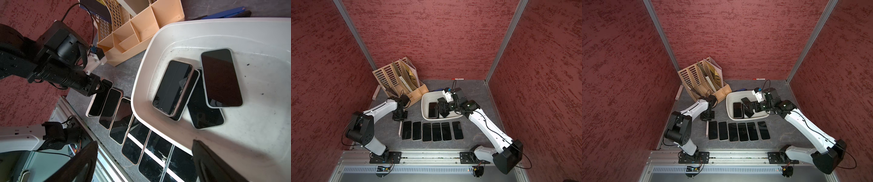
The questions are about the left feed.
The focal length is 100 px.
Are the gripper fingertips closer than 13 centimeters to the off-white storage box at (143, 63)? no
